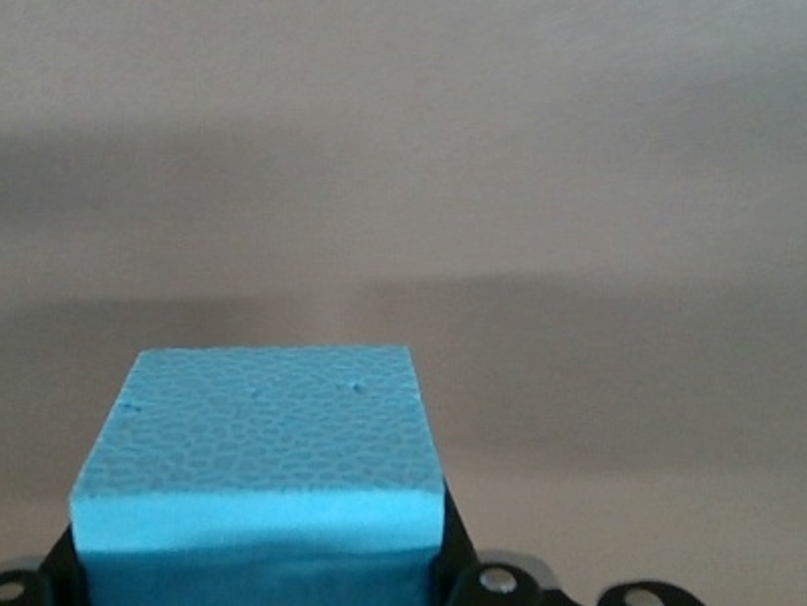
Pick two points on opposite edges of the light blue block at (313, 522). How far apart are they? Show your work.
Real size ~ 5.7 cm
Endpoints: (73, 522), (443, 522)
Apparent size = 443 - 73 = 370 px
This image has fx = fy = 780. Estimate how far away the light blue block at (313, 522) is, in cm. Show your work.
Depth = focal length * real size / apparent size = 780 * 5.7 / 370 = 12.0 cm
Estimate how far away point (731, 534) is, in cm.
27.1
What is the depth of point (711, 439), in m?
0.264
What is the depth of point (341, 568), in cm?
12.0
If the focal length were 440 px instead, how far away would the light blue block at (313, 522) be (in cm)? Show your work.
Depth = focal length * real size / apparent size = 440 * 5.7 / 370 = 6.8 cm
